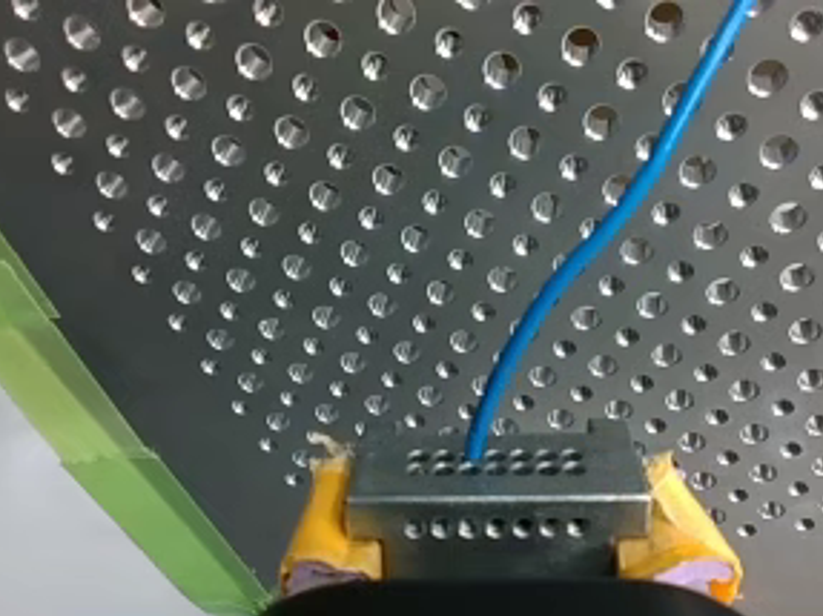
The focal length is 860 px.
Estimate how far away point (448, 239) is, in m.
0.250
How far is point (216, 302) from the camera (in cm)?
27.8
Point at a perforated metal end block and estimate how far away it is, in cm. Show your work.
Pixel: (520, 514)
Edge pixels: (347, 507), (645, 496)
Size in pixels = √((645 - 347)² + (507 - 496)²) = 298 px
Real size ≈ 3.7 cm
Distance = focal length × real size / size in pixels = 860 × 3.7 / 298 = 10.7 cm
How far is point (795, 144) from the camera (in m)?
0.218
